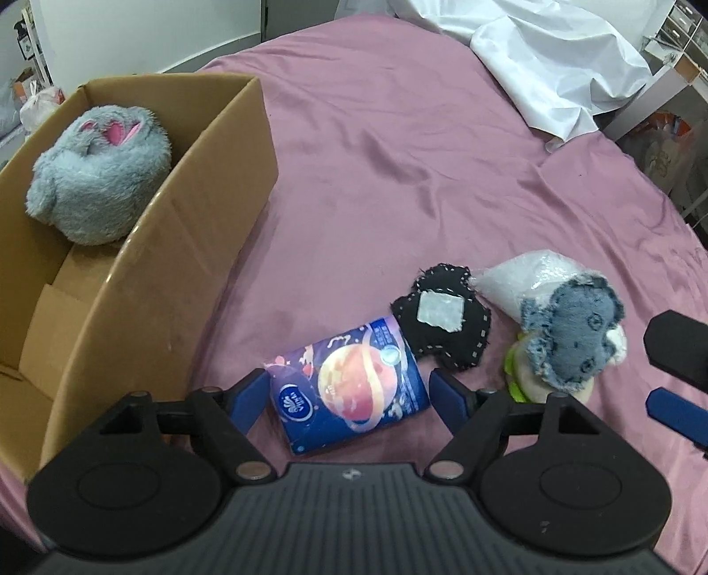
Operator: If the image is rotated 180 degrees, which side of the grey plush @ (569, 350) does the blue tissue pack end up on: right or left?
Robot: right
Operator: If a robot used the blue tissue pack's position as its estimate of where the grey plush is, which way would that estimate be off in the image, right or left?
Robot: left
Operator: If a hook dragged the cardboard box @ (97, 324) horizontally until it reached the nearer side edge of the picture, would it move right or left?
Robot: left
